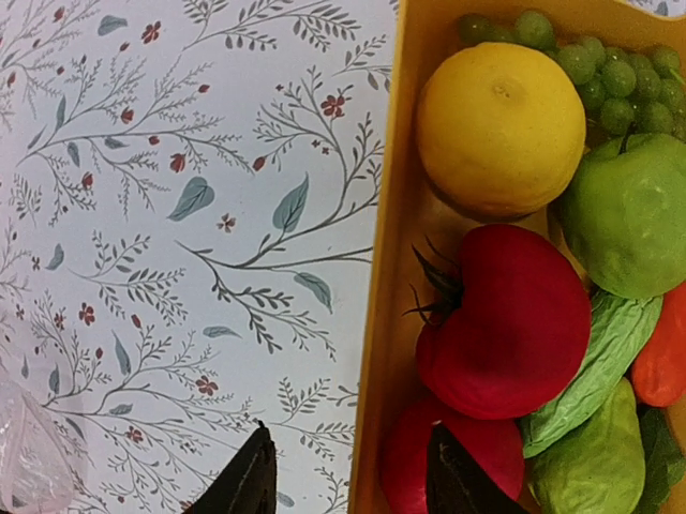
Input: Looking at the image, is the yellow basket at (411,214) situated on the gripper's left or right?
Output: Right.
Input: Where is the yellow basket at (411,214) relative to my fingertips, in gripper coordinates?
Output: 3.0 cm right; 3.3 cm up; 9.7 cm forward.
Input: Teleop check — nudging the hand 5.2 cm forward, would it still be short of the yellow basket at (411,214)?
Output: Yep.
